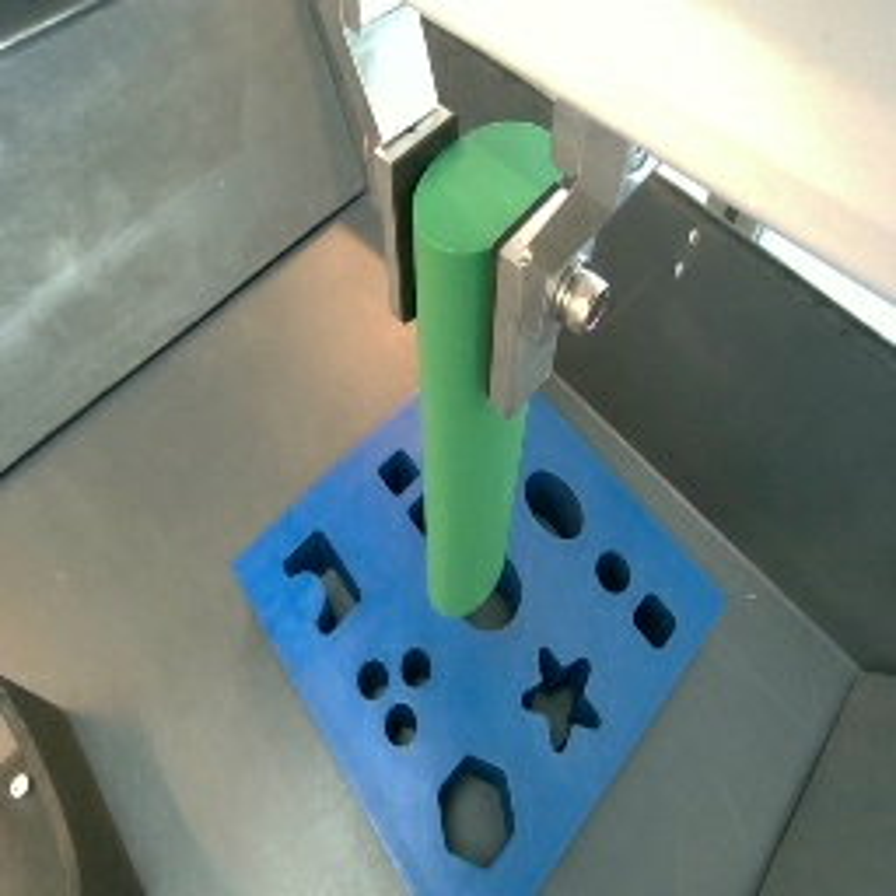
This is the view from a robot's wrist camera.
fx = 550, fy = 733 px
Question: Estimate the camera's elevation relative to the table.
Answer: 0.388 meters

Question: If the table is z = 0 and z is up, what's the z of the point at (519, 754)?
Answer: 0.051 meters

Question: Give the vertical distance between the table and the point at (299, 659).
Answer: 0.050 meters

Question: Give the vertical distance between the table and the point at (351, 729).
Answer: 0.050 meters

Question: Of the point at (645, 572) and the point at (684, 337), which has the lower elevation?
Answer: the point at (645, 572)

